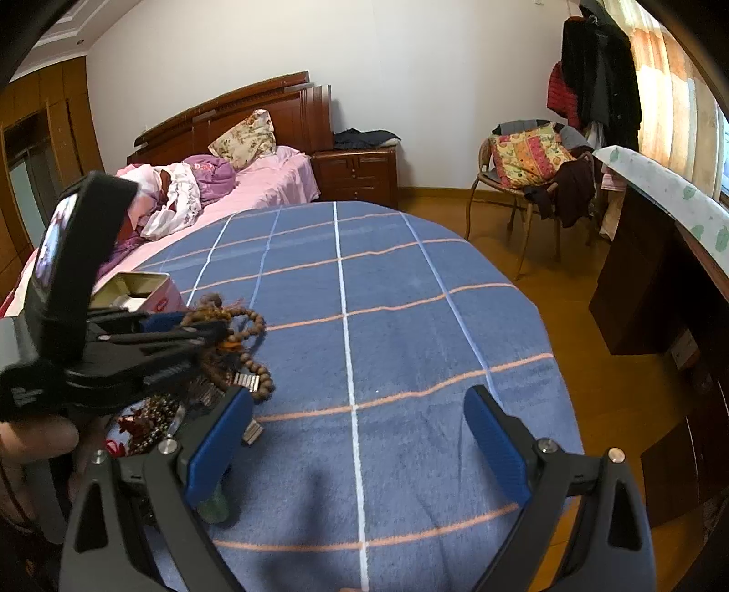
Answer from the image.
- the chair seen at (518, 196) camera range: 97.8 centimeters
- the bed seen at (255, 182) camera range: 122.7 centimeters
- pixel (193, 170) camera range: 102.9 centimeters
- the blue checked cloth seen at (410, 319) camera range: 22.2 centimeters
